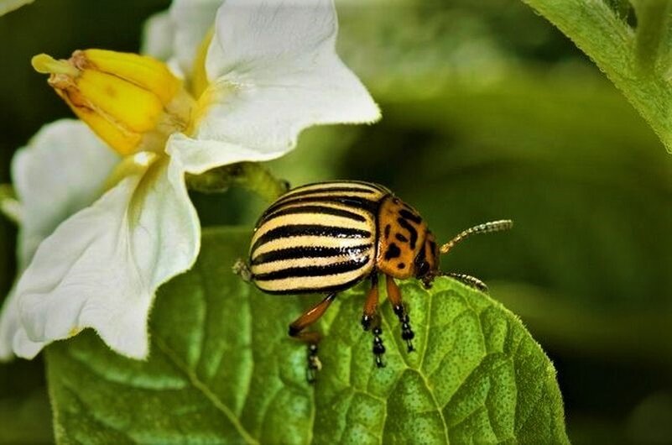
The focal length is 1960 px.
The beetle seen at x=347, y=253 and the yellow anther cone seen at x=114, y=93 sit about seventeen millimetres from each other.
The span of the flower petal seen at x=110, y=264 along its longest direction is twelve millimetres.
